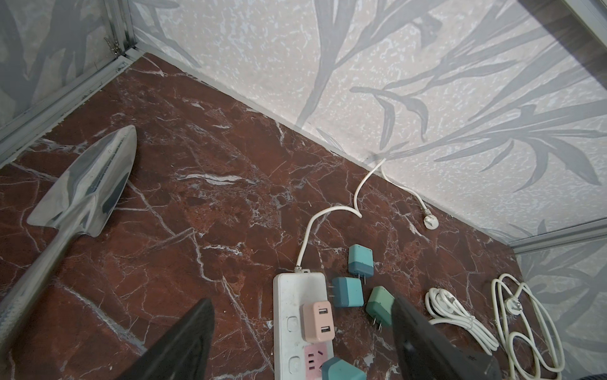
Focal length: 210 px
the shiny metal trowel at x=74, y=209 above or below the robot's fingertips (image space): above
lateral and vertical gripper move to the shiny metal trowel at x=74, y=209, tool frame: left by 27.5 cm / down by 4.9 cm
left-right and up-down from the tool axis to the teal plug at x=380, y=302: right by 13.4 cm / down by 24.0 cm
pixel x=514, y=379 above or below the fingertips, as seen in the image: below
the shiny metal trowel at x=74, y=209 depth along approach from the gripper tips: 15.7 cm
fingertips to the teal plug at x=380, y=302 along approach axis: 18.0 cm
